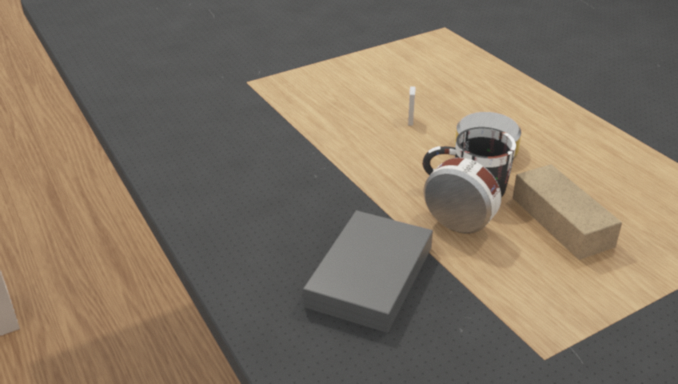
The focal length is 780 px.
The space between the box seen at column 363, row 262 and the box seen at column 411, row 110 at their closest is 24.3 cm.
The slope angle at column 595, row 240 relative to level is 90 deg.
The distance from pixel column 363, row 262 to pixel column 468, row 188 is 14.5 cm.
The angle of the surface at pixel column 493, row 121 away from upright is 90 deg.
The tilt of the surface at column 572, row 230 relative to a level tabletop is 89 deg.
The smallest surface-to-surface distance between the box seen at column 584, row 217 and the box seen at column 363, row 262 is 13.8 cm.
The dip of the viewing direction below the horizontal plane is 36 deg.
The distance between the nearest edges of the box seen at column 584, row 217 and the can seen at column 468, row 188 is 5.2 cm.
